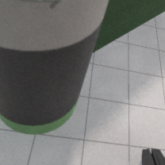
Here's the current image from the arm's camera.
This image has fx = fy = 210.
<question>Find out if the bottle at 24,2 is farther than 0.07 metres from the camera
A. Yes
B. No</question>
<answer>B</answer>
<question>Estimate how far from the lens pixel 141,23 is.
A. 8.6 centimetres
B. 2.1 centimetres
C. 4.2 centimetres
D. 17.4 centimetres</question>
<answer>D</answer>
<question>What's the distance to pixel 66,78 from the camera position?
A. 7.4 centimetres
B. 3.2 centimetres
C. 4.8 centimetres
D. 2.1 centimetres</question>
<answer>A</answer>
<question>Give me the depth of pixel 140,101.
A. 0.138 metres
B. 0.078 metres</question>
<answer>A</answer>
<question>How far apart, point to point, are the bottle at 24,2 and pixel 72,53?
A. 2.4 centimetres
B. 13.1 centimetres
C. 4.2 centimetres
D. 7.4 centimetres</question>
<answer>A</answer>
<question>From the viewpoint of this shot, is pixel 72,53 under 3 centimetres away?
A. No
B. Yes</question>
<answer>A</answer>
